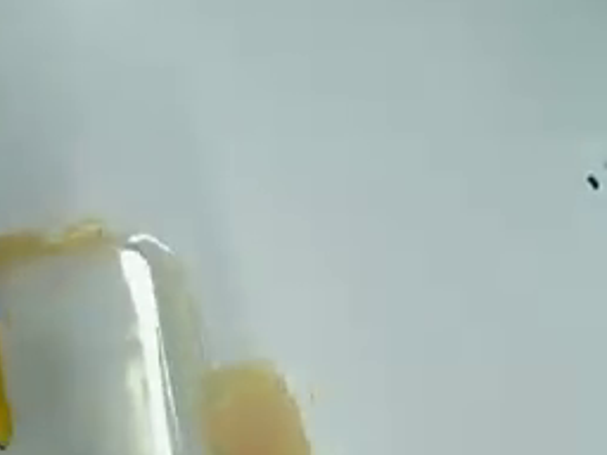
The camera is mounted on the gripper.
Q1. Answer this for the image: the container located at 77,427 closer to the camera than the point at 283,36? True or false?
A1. True

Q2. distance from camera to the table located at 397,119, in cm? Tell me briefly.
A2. The depth of the table located at 397,119 is 31.6 centimetres.

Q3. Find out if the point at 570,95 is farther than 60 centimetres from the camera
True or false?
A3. False

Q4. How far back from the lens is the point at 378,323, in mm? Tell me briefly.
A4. The point at 378,323 has a depth from the camera of 245 millimetres.

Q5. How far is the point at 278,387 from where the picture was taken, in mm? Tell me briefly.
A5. The point at 278,387 is at a depth of 219 millimetres.

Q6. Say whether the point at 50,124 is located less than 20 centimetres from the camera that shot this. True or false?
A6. False

